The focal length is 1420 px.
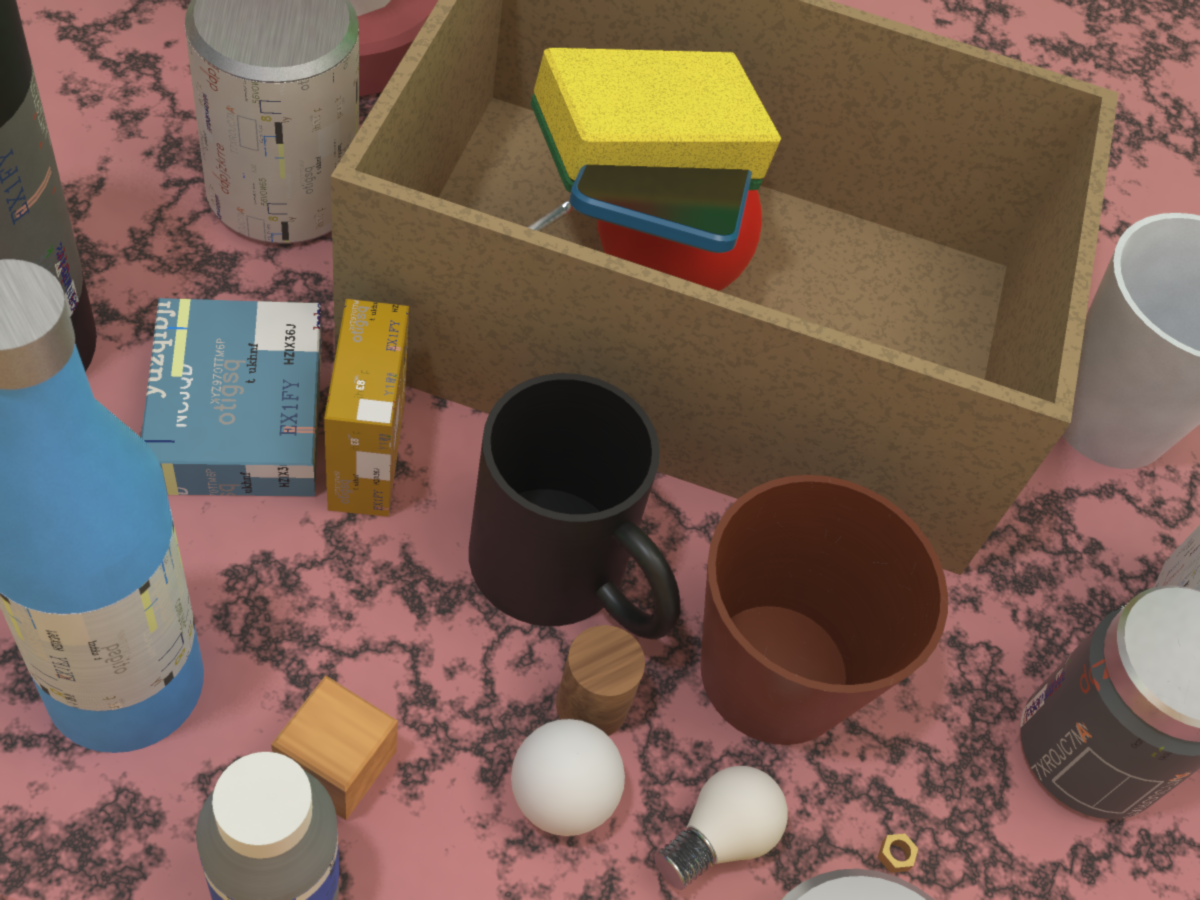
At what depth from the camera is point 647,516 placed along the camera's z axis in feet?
2.074

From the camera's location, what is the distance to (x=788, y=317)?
54.9 cm

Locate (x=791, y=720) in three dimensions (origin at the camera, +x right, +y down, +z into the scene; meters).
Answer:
(0.073, 0.104, 0.545)

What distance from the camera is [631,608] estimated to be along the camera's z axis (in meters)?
0.575

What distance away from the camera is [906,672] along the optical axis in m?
0.513

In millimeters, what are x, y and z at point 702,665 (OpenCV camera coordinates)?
(42, 88, 582)

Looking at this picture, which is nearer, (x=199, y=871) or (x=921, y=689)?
(x=199, y=871)

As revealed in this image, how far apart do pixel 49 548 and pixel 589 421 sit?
23.0cm

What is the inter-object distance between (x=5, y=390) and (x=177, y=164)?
362 millimetres

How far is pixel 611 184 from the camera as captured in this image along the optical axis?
0.584 metres

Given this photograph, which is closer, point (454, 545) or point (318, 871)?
point (318, 871)

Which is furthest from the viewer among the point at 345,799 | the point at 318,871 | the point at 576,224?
the point at 576,224

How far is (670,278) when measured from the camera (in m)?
0.552

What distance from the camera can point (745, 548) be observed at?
0.570m

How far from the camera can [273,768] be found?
0.450 metres

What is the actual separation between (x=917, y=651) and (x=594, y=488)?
16.0 cm

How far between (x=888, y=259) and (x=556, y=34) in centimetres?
20.5
